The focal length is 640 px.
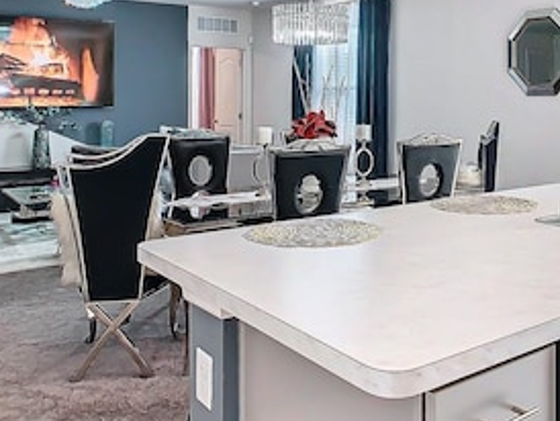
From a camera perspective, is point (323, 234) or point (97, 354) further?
point (97, 354)

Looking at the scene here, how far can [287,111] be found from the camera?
842cm

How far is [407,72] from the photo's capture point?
6.27 m

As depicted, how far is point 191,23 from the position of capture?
28.2ft

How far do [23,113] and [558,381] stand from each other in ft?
25.6

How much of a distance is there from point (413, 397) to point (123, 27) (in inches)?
317

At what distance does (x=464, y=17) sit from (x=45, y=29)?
4.98 metres

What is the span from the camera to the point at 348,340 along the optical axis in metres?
1.00

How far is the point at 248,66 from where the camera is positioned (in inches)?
355

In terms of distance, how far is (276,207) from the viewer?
2965 mm

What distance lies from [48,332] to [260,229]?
7.90ft

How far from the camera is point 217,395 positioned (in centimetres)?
143

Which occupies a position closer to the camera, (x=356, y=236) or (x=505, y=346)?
(x=505, y=346)

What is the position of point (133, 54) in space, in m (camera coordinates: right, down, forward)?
(-1.82, -2.03, 8.38)

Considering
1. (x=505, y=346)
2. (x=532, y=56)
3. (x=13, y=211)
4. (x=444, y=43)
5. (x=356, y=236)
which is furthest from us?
(x=13, y=211)

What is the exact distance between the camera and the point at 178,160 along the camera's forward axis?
3.84m

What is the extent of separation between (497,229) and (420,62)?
466cm

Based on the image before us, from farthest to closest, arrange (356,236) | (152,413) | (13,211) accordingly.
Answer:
(13,211)
(152,413)
(356,236)

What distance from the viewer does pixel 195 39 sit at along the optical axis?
8.65 metres

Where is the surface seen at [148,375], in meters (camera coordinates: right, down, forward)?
(-0.56, 0.72, 3.21)

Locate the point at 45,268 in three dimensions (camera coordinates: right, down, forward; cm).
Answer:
(-167, 38, 525)

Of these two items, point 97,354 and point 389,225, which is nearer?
point 389,225

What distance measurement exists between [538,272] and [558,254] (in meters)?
0.19
